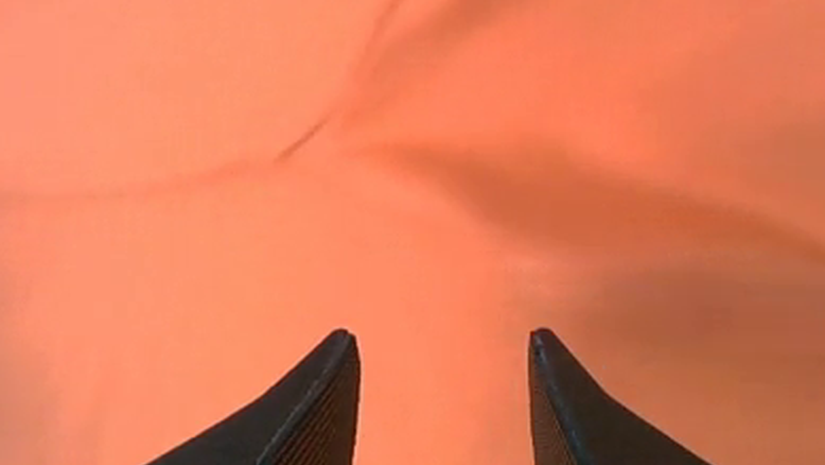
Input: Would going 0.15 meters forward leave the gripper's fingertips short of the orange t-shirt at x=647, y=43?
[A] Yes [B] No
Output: [B]
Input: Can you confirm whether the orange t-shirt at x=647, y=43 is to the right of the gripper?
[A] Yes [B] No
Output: [A]
